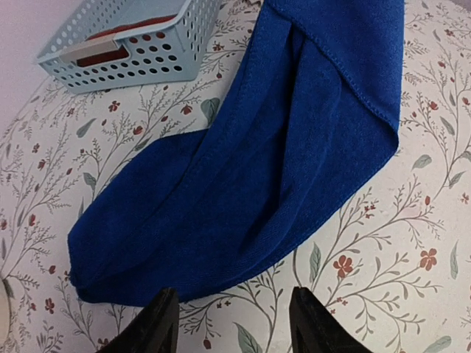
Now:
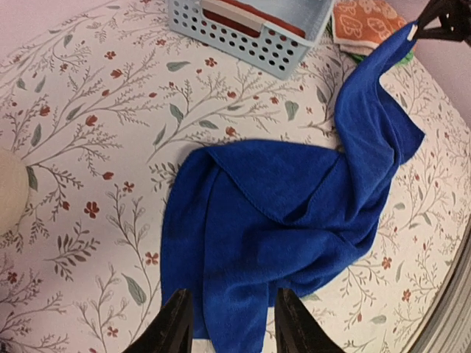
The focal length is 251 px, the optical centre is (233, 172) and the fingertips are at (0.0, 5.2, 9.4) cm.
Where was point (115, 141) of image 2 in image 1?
[50, 233]
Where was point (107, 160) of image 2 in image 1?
[48, 254]
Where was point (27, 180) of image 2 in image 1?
[5, 292]
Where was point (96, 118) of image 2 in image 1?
[34, 216]
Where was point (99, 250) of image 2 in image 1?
[65, 343]
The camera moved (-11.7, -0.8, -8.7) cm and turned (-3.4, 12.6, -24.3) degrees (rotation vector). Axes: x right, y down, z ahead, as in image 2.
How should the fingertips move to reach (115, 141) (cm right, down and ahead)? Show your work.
In image 1: (50, 233)
Lens distortion: too large to triangulate
Depth by eye ~ 25.4 cm
Right of the camera ~ -13.0 cm
Down from the camera ~ -3.4 cm
From the fingertips = (right, down, depth) - fingertips = (-13.0, -3.4, 25.4) - (0.0, 5.2, 9.4) = (-13.0, -8.6, 16.0) cm
Would the fingertips close on that exact spot? no
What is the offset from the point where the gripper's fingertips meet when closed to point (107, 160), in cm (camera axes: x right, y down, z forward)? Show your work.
In image 1: (48, 254)
Lens distortion: too large to triangulate
Depth by eye ~ 24.6 cm
Right of the camera ~ -13.5 cm
Down from the camera ~ -1.3 cm
From the fingertips = (right, down, depth) - fingertips = (-13.5, -1.3, 24.6) - (0.0, 5.2, 9.4) = (-13.5, -6.5, 15.2) cm
Would the fingertips close on that exact spot? no
